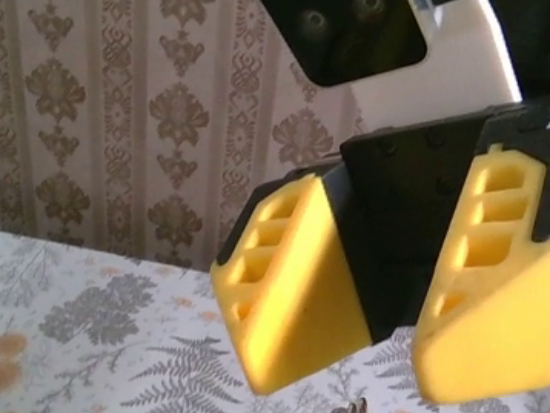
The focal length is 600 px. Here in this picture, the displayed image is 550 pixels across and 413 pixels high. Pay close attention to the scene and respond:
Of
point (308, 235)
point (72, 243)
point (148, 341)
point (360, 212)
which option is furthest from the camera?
point (72, 243)

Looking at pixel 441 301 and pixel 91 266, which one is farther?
pixel 91 266

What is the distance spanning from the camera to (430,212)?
0.599ft

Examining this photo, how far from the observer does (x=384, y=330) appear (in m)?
0.20

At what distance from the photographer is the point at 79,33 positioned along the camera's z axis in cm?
68.3

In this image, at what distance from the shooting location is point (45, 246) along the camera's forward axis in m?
0.72

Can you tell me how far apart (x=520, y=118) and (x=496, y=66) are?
21 millimetres

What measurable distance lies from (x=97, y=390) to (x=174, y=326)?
0.358 ft

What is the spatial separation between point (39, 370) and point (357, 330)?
1.446ft

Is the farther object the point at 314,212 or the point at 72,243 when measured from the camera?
the point at 72,243

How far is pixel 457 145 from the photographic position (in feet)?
0.56

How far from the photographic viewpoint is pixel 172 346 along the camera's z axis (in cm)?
58.6

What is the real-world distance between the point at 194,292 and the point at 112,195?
0.18 meters

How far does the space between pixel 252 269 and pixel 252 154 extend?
0.55 meters

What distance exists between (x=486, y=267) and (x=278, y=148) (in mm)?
581

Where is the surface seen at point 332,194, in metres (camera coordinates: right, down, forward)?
(0.017, -0.004, 0.179)

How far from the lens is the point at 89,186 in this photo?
764mm

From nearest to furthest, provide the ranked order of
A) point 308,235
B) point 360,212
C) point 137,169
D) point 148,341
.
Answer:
1. point 308,235
2. point 360,212
3. point 148,341
4. point 137,169

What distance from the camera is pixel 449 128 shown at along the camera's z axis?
0.17 m

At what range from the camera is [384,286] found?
19.9cm

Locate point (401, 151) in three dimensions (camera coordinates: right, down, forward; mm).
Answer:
(38, -17, 179)

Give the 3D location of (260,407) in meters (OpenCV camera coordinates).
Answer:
(-0.013, 0.178, 0.525)

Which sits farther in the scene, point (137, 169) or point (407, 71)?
point (137, 169)
